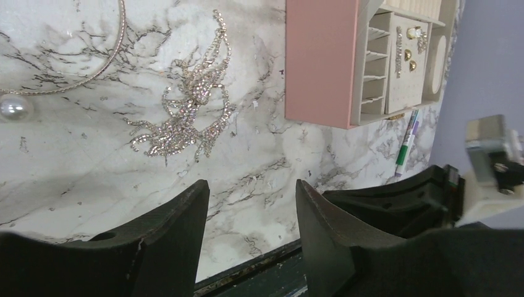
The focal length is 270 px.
<question>The pearl @ column 16, row 109 is on the left or the right of the end effector?</question>
<answer>left</answer>
<question>What's the distance from the claw tips to the pink box @ column 321, row 21?</question>
<answer>0.167 m</answer>
<question>What's the along-axis gap between the gripper tips and the pearl @ column 16, row 109?</question>
<answer>0.031 m</answer>
